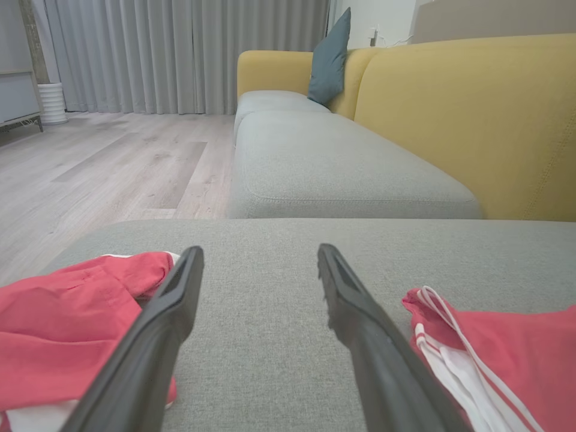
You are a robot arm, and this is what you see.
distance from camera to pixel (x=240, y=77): 265 cm
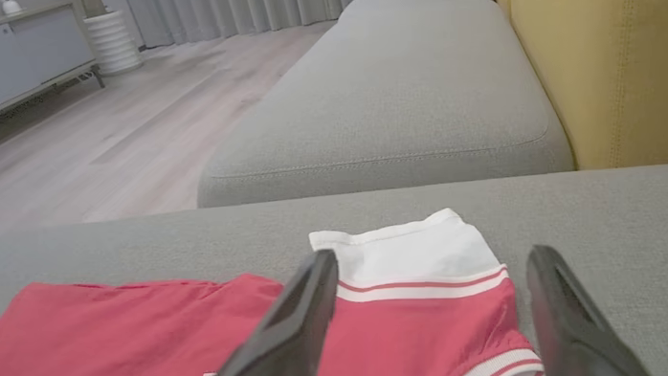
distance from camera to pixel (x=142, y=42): 425 cm
